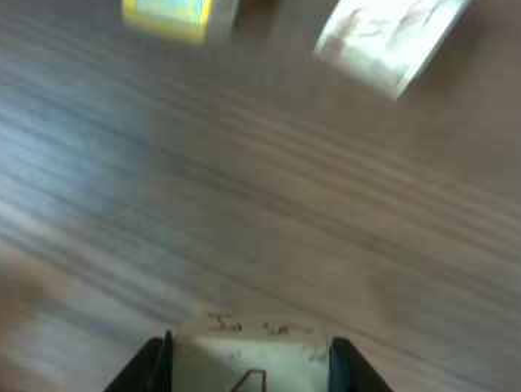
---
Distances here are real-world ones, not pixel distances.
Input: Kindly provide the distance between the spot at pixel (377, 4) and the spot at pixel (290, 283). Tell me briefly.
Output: Roughly 12.1 centimeters in a straight line.
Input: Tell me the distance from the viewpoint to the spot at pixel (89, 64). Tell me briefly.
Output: Somewhere near 19.6 centimeters.
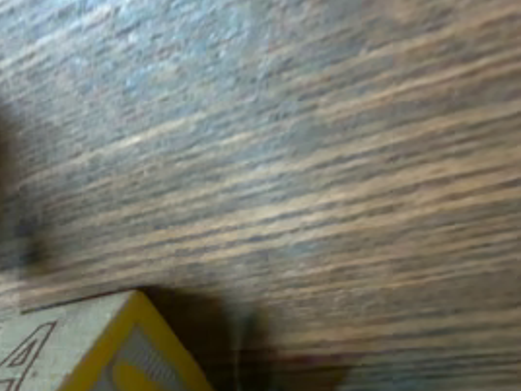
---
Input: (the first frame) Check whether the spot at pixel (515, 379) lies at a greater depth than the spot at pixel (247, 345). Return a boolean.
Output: True
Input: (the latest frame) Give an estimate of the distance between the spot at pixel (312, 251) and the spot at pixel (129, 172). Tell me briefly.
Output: Straight line: 2.5 centimeters.
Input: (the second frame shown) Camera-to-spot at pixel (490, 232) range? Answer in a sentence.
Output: The camera is 6.8 centimeters from the spot at pixel (490, 232).
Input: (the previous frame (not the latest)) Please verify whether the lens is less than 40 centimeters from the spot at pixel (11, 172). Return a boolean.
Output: True
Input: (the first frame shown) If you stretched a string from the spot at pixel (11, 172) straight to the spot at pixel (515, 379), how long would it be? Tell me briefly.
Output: Around 24.3 centimeters.
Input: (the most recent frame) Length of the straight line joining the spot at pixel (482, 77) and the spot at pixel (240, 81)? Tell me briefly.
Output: Around 2.5 centimeters.
